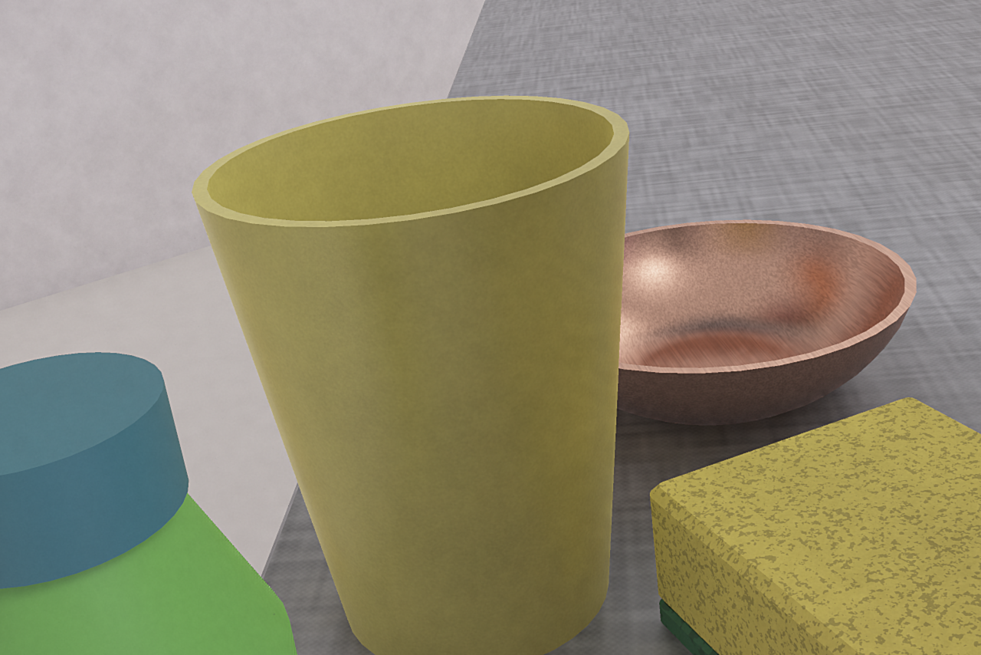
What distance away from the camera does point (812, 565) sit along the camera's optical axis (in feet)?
0.761

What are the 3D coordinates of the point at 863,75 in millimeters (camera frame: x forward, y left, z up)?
(693, -203, 137)

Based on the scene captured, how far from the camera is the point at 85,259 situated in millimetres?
3166

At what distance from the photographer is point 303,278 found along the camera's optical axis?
227 millimetres

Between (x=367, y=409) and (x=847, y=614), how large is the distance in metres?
0.093

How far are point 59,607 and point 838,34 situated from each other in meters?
0.741

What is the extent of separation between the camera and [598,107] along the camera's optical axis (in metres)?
0.271

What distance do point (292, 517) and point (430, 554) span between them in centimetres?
9.4

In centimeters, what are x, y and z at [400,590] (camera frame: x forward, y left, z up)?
(26.2, 1.8, -5.4)

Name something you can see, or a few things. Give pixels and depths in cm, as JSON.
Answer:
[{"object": "cup", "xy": [441, 355], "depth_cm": 23.0}]

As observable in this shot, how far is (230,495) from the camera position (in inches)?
82.93

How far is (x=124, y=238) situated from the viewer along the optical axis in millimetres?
3208

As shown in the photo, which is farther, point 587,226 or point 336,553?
point 336,553

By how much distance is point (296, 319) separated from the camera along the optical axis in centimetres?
23.3

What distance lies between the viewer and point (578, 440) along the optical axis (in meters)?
0.254

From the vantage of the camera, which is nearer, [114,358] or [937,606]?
[114,358]

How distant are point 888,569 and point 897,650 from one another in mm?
23

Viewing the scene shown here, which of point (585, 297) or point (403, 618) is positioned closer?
point (585, 297)
